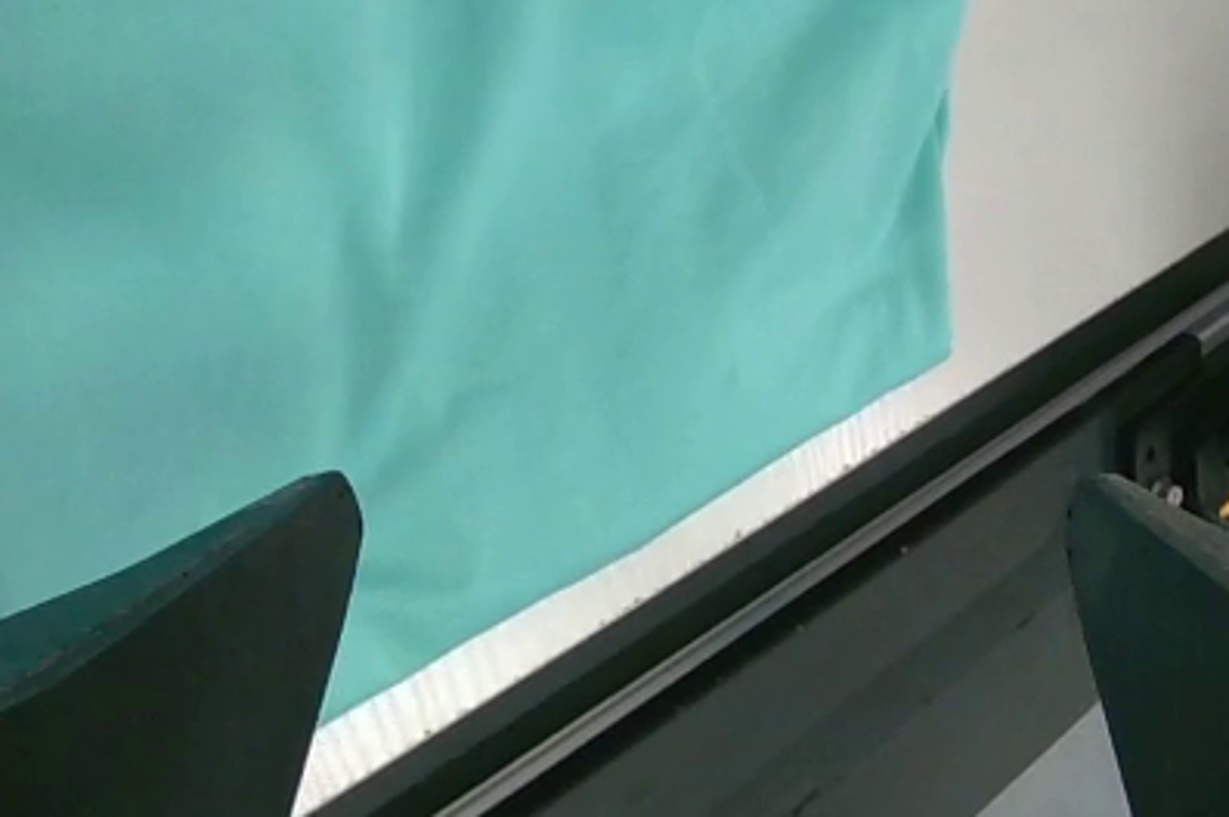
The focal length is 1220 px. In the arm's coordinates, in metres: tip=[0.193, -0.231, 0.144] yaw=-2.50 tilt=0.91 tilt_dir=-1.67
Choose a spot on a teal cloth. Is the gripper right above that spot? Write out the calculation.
Teal cloth: at (249, 103)
Going straight down, the gripper lands at: (320, 327)
Offset right in the picture ≈ -0.013 m
Offset up in the picture ≈ 0.043 m
Picture right, in the arm's axes = (cos(yaw), sin(yaw)) = (cos(-2.50), sin(-2.50)) = (-0.801, -0.598)
Picture up, in the arm's axes = (-sin(yaw), cos(yaw)) = (0.598, -0.801)
Move = offset right · picture right + offset up · picture up = -0.013 · (-0.801, -0.598) + 0.043 · (0.598, -0.801) = (0.036, -0.027) m
Goal = tip + move = (0.193, -0.231) + (0.036, -0.027) = (0.229, -0.258) m
Length of the move = √(0.036² + (-0.027)²) = 0.045 m
Lined up (within 0.02 m)? 0.045 ≥ 0.02, so no
